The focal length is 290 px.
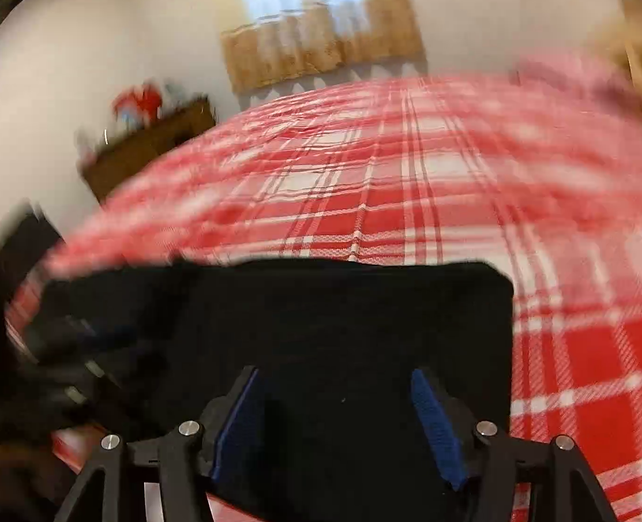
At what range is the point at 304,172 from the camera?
35.0 cm

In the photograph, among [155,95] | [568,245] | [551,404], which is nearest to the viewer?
[551,404]

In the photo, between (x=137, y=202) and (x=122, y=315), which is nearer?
(x=122, y=315)

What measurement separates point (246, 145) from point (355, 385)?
58.2cm

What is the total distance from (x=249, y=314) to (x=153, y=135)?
2.21 meters

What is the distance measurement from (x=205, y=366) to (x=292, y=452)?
74 millimetres

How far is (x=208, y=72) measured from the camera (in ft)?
6.77

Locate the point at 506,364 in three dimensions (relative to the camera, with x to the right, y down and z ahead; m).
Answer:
(0.076, 0.040, 0.095)

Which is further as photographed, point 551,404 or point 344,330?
point 344,330

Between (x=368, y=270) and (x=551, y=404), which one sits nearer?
(x=551, y=404)

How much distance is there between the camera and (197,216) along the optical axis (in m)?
0.34

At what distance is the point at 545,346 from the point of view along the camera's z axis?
0.10 metres

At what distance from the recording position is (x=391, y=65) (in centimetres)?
177.1

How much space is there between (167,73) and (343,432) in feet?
10.41

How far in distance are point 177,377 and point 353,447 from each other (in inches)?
4.44

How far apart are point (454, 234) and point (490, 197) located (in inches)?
2.57

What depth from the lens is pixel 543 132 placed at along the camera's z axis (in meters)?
0.33

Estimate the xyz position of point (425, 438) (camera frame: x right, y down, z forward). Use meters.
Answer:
(0.039, 0.066, 0.088)

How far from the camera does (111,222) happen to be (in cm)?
47.2

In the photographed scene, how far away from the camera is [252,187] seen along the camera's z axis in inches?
13.99

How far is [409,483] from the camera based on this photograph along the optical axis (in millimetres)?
77

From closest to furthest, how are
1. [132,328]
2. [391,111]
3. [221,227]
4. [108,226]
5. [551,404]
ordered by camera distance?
[551,404]
[132,328]
[221,227]
[108,226]
[391,111]

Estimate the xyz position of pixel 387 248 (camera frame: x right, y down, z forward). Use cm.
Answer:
(4.4, -0.9, 18.8)
